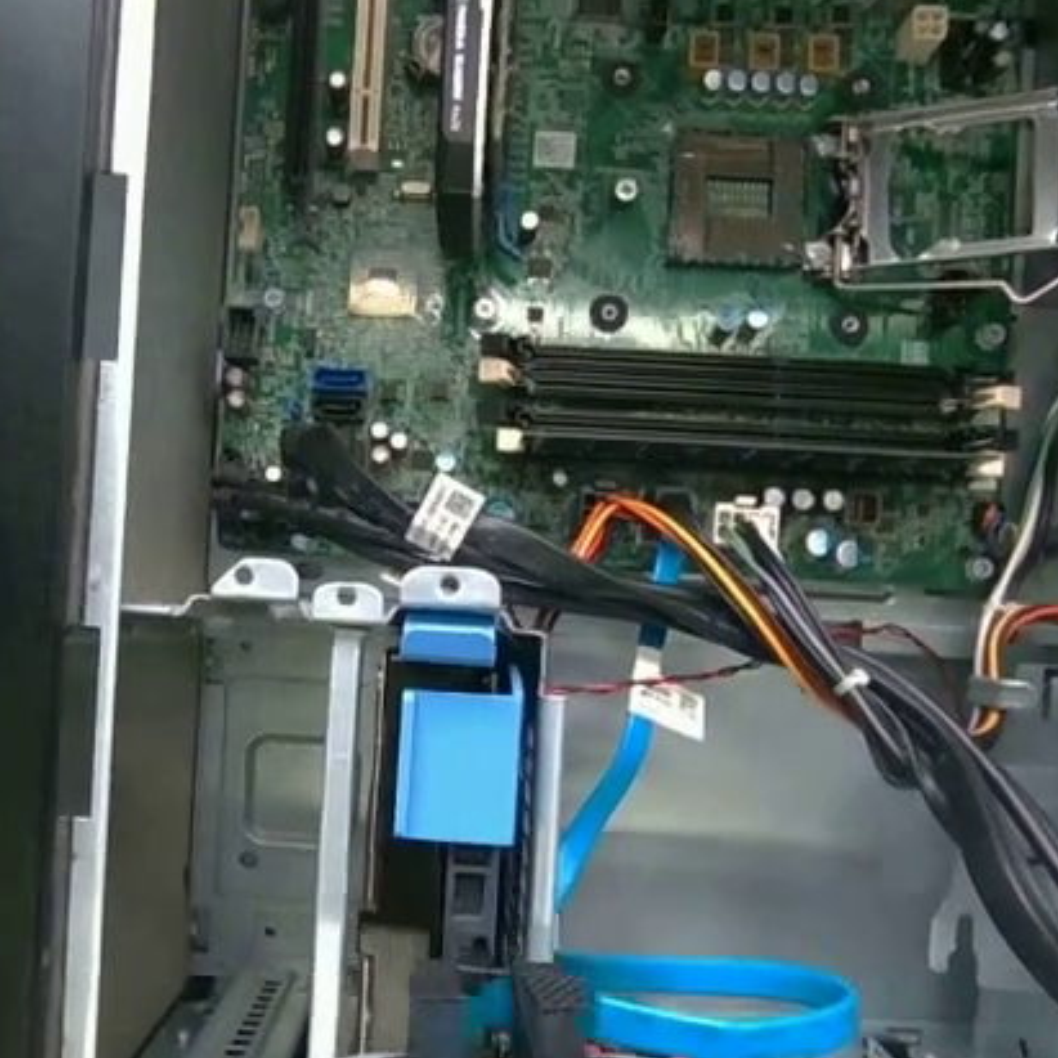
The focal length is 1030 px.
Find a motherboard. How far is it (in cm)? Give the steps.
Pixel: (536, 245)
Edges: (231, 262), (1003, 292)
Apparent size = √((1003 - 231)² + (292 - 262)²) = 773 px
Actual size ≈ 23.9 cm
Depth = focal length · actual size / apparent size = 1030 · 23.9 / 773 = 31.8 cm
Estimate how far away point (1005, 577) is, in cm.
30.3
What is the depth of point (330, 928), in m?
0.182
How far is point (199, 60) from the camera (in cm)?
27.2
